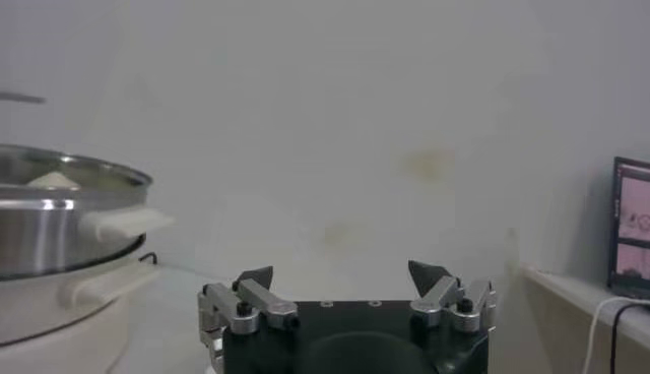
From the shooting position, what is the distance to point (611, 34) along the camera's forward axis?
66.1cm

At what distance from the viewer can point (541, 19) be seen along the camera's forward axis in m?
0.661

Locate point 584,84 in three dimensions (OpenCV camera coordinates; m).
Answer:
(0.521, -0.219, 0.672)

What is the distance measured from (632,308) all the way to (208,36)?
0.873 meters

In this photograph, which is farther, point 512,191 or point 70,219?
point 512,191

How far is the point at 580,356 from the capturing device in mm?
714

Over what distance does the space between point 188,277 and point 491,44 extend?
2.519ft

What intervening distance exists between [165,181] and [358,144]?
412mm

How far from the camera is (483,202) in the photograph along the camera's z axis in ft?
2.287

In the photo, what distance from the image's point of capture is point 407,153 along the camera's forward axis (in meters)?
0.690

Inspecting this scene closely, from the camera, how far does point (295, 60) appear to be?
2.223 ft

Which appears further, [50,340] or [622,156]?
[622,156]

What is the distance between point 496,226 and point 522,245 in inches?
2.82

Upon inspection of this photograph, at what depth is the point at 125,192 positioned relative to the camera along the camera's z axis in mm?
340

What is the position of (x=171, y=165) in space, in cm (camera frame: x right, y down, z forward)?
(-32.9, -5.9, 70.0)

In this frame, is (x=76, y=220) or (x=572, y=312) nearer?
(x=76, y=220)

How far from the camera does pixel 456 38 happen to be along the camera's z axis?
667 millimetres
